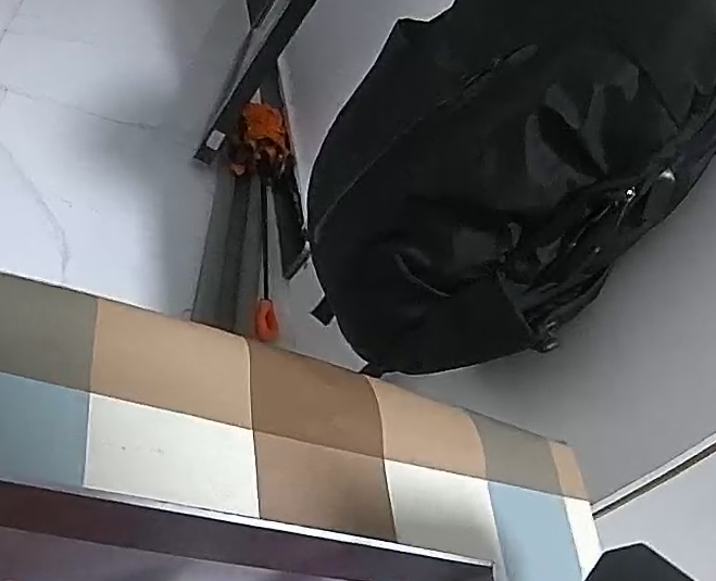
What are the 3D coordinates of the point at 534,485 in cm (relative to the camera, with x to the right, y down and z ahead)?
(9.5, 9.6, 33.2)

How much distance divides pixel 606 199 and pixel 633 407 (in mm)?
154

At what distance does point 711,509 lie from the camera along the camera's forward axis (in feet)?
1.512

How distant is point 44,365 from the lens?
207 millimetres

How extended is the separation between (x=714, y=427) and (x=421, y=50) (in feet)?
1.215

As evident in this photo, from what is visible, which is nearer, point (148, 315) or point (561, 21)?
point (148, 315)

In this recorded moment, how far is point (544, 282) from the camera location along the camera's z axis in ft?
1.539

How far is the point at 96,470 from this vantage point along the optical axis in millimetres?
195

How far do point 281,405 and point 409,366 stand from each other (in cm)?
29.0

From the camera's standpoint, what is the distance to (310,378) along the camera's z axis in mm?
281

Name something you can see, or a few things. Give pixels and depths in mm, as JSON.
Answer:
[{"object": "checked counter", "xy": [8, 398], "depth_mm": 190}]

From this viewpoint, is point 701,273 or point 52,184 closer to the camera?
point 701,273

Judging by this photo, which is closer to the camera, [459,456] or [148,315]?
[148,315]

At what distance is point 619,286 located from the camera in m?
0.513

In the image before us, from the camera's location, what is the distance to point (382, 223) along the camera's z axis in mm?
517

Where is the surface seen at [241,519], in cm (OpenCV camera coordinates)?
(-2.5, 5.1, 14.3)

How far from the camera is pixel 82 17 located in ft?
4.039

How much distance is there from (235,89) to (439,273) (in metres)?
0.627
